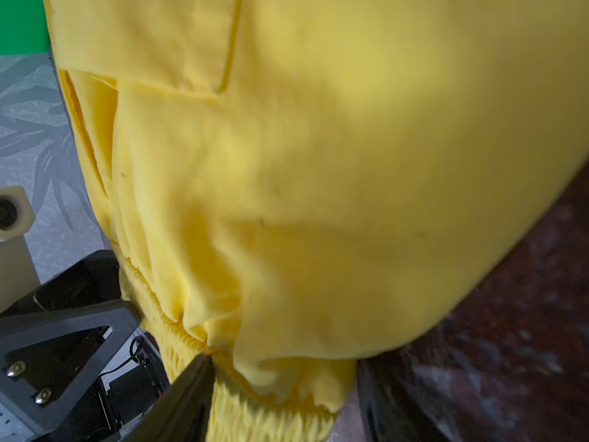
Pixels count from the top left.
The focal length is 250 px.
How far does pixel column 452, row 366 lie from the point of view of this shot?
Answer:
About 7.8 centimetres.
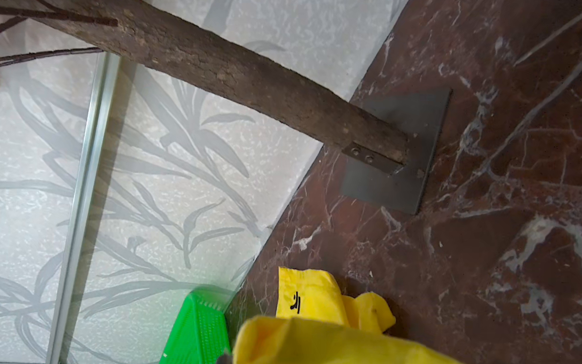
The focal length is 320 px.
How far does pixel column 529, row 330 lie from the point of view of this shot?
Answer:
About 29.9 centimetres.
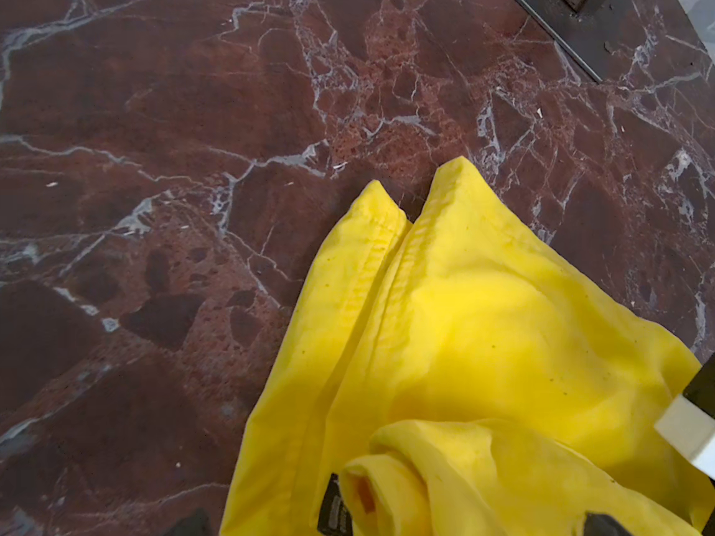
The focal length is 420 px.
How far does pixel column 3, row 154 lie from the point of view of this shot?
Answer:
About 19.1 centimetres.
